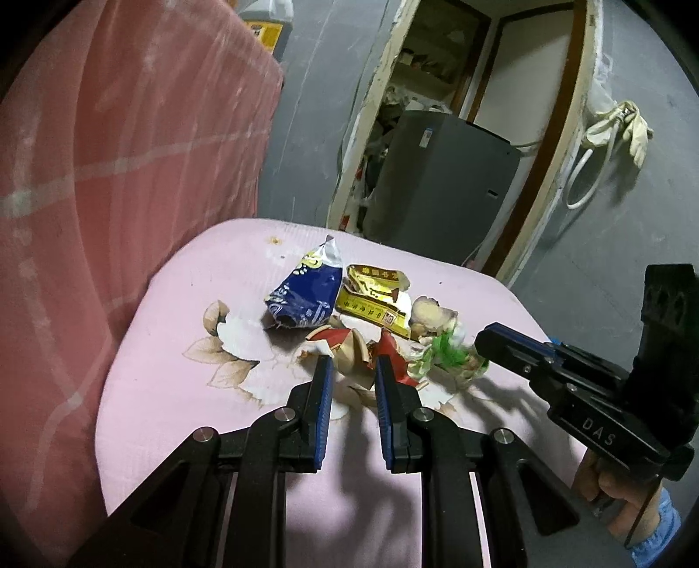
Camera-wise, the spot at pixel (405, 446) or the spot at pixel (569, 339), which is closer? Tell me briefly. It looks like the spot at pixel (405, 446) is nearer.
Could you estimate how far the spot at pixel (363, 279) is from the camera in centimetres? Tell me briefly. 23.3 cm from the camera.
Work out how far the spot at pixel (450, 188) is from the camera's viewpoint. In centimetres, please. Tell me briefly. Depth: 107.0 cm.
